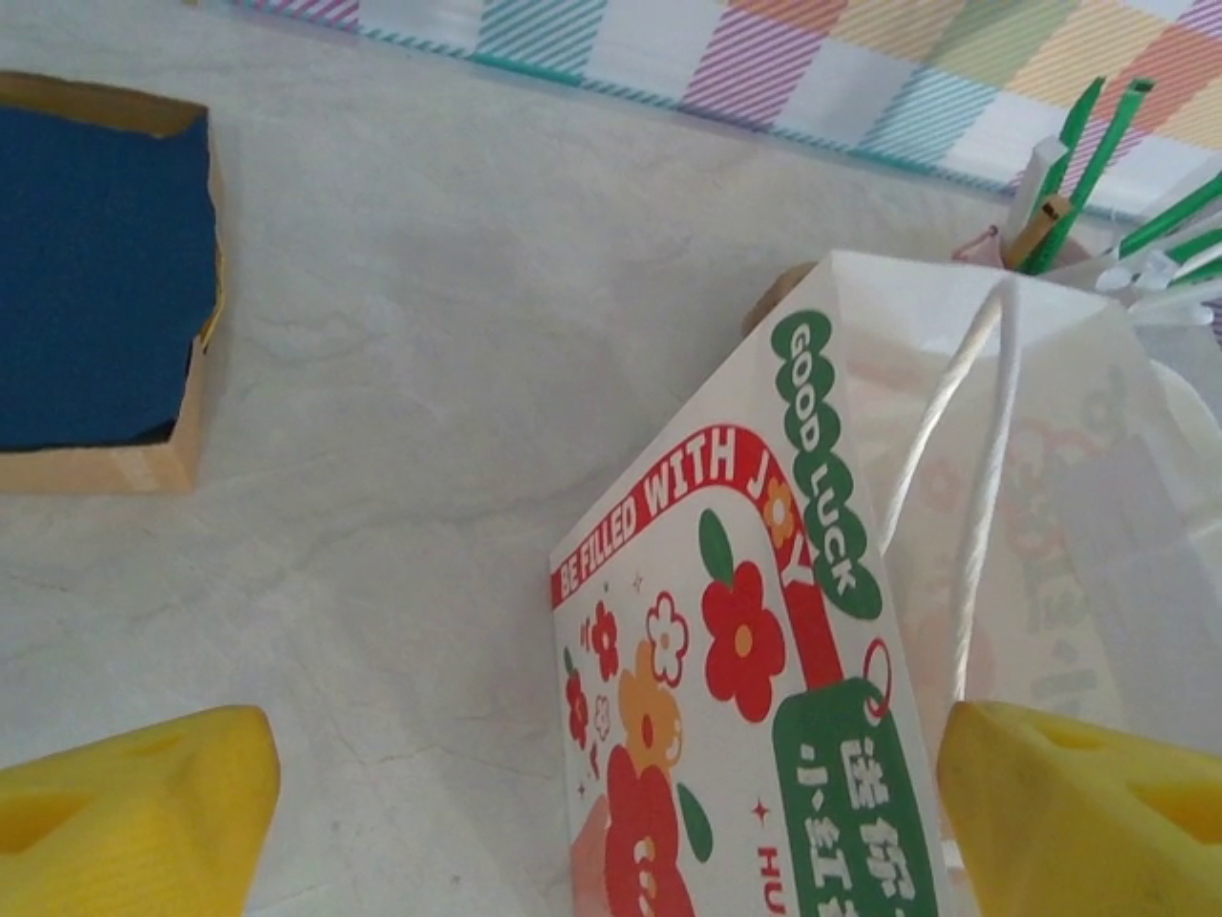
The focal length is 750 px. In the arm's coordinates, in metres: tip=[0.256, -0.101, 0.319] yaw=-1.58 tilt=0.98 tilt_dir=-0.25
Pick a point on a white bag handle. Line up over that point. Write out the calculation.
White bag handle: at (1003, 297)
Spot straight below the gripper: (386, 822)
Offset right in the picture: about 0.133 m
Offset up in the picture: about 0.129 m
Picture right, in the arm's axes = (cos(yaw), sin(yaw)) = (cos(-1.58), sin(-1.58)) = (-0.009, -1.000)
Picture up, in the arm's axes = (-sin(yaw), cos(yaw)) = (1.000, -0.009)
Move = offset right * picture right + offset up * picture up = 0.133 * (-0.009, -1.000) + 0.129 * (1.000, -0.009) = (0.128, -0.134) m
Target = tip + move = (0.256, -0.101) + (0.128, -0.134) = (0.384, -0.235) m
Distance to move = sqrt(0.128^2 + (-0.134)^2) = 0.185 m
Already lined up (within 0.02 m)? 0.185 >= 0.02, so no
